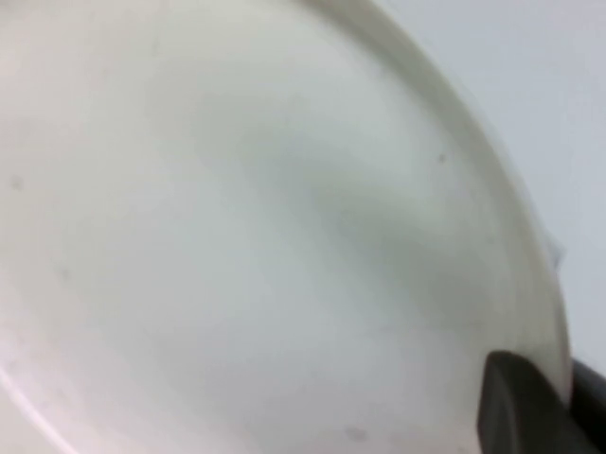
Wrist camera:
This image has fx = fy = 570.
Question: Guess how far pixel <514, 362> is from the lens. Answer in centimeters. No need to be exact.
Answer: Around 10 centimeters

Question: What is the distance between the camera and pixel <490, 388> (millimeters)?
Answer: Around 108 millimeters

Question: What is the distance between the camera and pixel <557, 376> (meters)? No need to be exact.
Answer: Around 0.10 meters

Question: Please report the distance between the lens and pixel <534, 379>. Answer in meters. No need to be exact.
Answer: Around 0.10 meters

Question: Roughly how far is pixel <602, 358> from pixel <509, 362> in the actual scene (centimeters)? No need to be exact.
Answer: Around 51 centimeters

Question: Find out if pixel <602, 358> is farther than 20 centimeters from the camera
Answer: Yes

